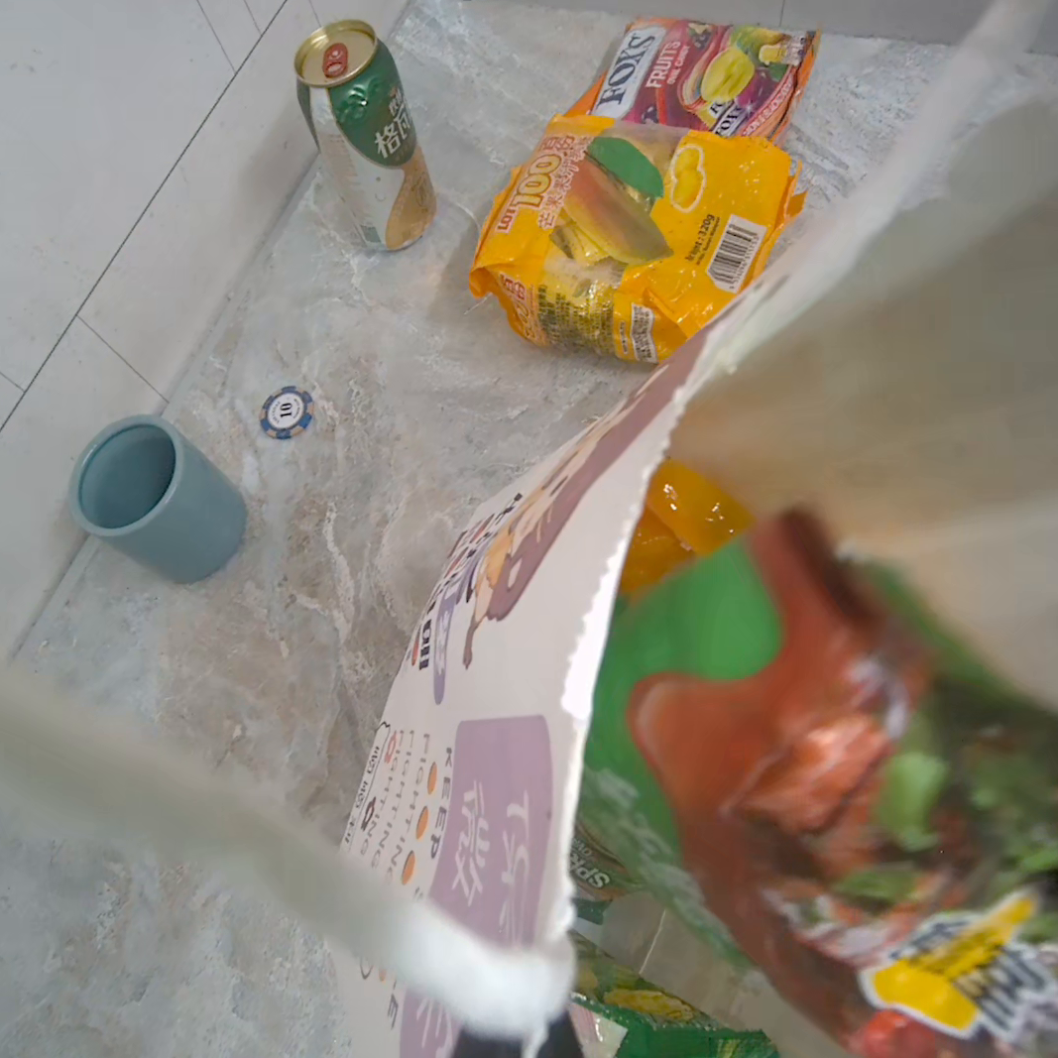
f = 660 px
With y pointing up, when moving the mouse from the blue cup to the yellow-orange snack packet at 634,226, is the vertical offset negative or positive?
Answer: positive
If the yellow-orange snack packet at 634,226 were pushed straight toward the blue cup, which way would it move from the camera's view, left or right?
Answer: left
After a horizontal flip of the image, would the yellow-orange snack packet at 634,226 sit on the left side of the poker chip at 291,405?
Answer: yes
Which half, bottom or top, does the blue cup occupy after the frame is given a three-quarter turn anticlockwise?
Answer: top
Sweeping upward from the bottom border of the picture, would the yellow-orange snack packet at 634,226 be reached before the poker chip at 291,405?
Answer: no
